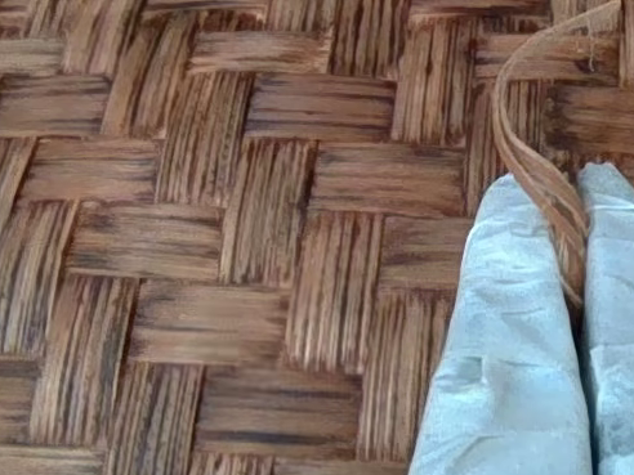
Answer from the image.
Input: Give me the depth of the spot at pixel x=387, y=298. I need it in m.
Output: 0.147 m
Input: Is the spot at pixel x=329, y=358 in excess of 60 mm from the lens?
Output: yes
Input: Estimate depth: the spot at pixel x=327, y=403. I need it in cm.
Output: 14.5 cm
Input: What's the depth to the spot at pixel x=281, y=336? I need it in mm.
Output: 150 mm
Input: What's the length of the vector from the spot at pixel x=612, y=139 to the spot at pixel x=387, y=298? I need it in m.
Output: 0.050 m
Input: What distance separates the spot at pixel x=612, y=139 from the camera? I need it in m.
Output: 0.144 m
